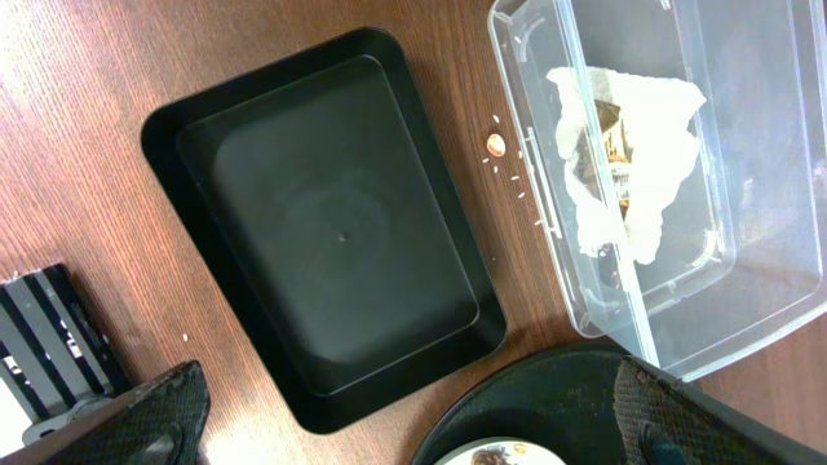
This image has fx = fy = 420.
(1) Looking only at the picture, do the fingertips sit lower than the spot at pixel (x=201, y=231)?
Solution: yes
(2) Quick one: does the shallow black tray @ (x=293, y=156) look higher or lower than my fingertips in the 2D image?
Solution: higher
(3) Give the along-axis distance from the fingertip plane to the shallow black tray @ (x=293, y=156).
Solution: 9.9in
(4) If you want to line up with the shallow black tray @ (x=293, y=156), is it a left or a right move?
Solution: left
